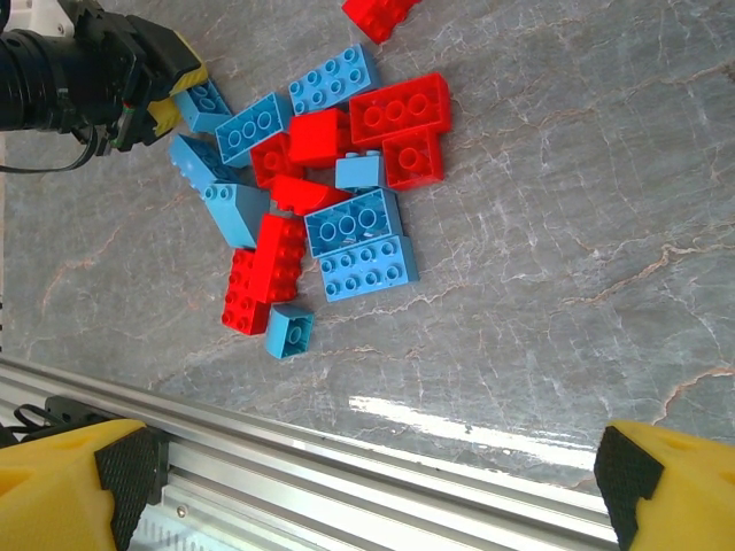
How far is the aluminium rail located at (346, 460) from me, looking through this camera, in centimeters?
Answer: Around 33.4 cm
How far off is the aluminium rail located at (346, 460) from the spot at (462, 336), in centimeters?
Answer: Around 13.3 cm
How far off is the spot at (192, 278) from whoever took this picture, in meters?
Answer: Around 0.407 m
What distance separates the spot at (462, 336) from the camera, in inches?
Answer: Around 11.4 in
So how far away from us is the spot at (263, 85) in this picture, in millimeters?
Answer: Around 368 mm
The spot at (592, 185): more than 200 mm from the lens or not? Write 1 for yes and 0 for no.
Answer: 1
